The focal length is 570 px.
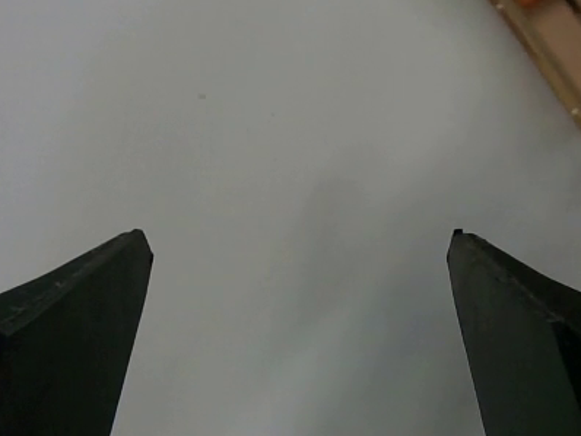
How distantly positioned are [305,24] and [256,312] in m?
0.169

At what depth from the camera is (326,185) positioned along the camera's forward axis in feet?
0.986

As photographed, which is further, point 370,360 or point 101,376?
point 370,360

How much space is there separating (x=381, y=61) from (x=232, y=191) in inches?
4.38

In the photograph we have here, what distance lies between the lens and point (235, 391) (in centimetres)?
37.3

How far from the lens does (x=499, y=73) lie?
0.819 feet

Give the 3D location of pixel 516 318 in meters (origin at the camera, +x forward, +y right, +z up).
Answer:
(0.094, 0.037, -0.017)

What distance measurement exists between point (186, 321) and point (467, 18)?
244 mm

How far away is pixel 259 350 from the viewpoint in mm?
355

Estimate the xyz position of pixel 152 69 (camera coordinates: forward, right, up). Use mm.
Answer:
(315, -76, 82)

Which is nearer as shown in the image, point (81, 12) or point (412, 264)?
point (412, 264)

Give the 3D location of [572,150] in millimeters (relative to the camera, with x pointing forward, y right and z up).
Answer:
(250, 128, 30)

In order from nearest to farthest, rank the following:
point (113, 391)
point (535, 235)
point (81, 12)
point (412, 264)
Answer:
1. point (113, 391)
2. point (535, 235)
3. point (412, 264)
4. point (81, 12)

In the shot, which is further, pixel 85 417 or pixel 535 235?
pixel 535 235

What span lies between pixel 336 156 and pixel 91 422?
20.1cm

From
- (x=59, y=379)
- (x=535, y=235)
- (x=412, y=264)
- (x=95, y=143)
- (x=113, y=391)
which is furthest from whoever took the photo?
(x=95, y=143)

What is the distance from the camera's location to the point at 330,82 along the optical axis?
28.0cm

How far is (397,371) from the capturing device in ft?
1.062

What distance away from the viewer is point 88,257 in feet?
0.408

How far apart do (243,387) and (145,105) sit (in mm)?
183

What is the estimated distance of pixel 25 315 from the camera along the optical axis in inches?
3.61

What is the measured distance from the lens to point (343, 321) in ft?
1.068

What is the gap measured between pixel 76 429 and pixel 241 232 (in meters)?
0.224
